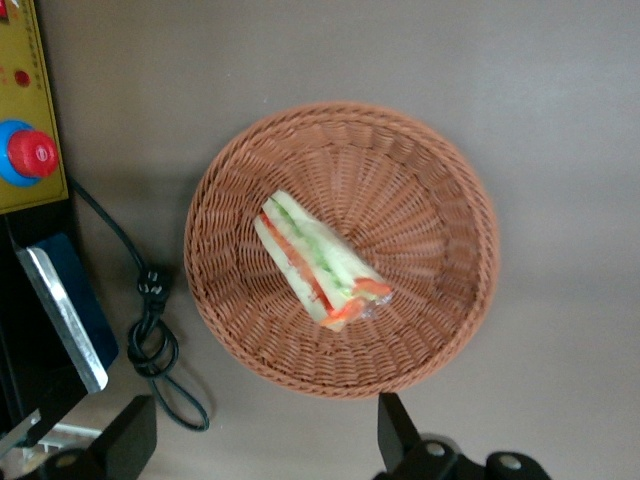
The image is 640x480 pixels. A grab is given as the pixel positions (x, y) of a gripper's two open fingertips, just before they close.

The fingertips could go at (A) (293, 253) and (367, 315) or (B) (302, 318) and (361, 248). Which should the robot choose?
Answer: B

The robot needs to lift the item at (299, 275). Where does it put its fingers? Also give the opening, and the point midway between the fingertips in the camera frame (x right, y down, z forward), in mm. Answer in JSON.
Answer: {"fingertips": [[300, 317], [360, 248]], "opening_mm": 80, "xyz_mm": [5, 32, 319]}

